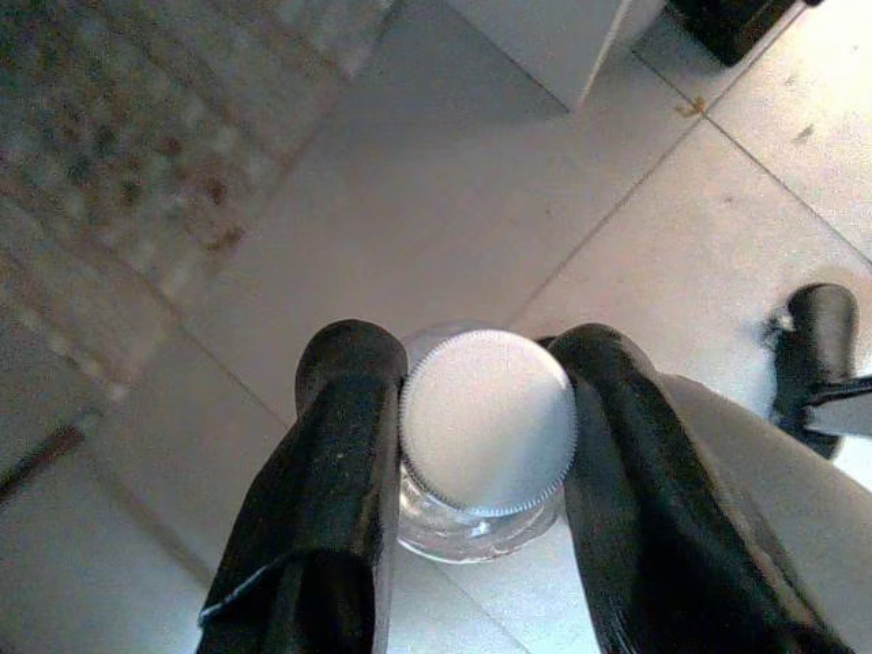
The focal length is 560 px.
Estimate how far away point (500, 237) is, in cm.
62.3
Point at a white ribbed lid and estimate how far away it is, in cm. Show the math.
Pixel: (488, 428)
Endpoints: (488, 330), (488, 515)
Apparent size = 515 − 330 = 185 px
Real size ≈ 2.7 cm
Depth = focal length × real size / apparent size = 560 × 2.7 / 185 = 8.2 cm
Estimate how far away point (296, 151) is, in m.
0.65
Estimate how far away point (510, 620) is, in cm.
67.0
